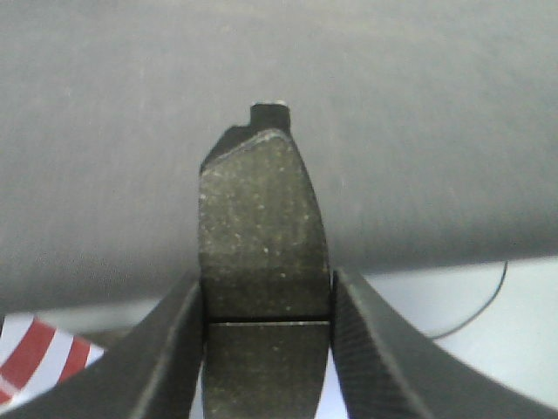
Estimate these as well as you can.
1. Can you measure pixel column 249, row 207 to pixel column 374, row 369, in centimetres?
4.9 centimetres
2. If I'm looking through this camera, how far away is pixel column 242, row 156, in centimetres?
11.4 centimetres
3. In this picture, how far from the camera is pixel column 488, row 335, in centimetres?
107.4 centimetres
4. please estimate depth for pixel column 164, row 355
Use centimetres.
7.6 centimetres
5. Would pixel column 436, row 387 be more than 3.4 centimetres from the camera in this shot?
yes
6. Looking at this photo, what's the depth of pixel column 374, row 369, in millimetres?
80 millimetres
